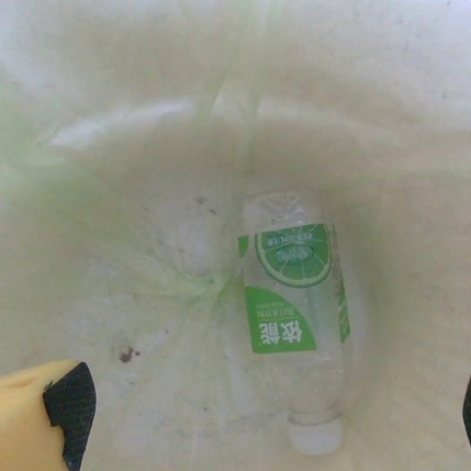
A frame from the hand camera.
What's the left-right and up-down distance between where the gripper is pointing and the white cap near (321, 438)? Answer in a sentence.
The end effector points straight at the white cap near (321, 438) after shifting 1.1 inches right and 6.9 inches down.
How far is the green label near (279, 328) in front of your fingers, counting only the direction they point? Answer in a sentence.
Counting only the direction the gripper points, the green label near (279, 328) is ahead of the jaw tips by 5.3 inches.
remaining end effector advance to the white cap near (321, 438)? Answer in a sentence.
Ignoring sideways offset, the white cap near (321, 438) is ahead of the fingertips along the approach axis by 4.8 inches.
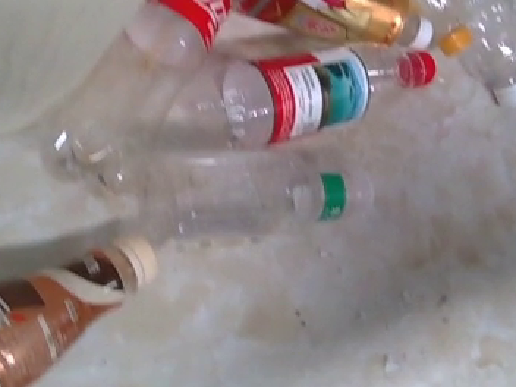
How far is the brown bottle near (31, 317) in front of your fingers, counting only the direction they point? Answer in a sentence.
Counting only the direction the gripper points, the brown bottle near (31, 317) is ahead of the jaw tips by 5.7 inches.
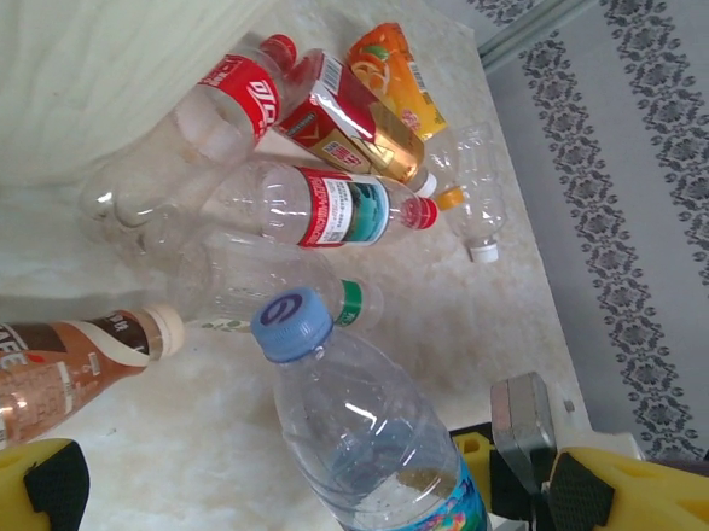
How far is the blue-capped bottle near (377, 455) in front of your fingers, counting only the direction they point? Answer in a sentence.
Counting only the direction the gripper points, the blue-capped bottle near (377, 455) is ahead of the jaw tips by 3.3 inches.
